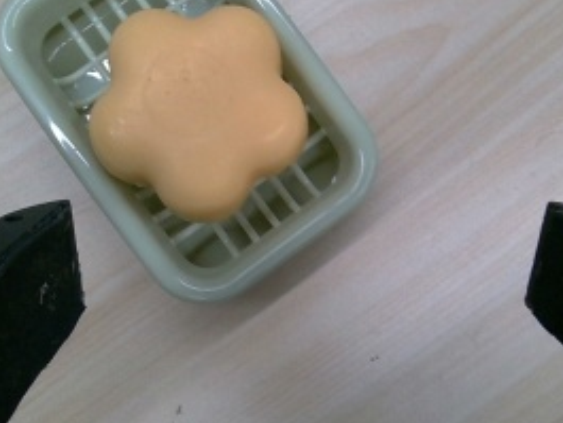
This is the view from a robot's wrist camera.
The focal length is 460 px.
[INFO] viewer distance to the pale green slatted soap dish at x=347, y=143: 6.0 in.
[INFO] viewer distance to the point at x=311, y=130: 6.8 in.
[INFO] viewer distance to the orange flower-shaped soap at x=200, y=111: 5.2 in.
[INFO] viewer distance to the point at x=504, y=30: 7.4 in.
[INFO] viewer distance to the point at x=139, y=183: 5.6 in.
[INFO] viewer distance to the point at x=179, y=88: 5.2 in.
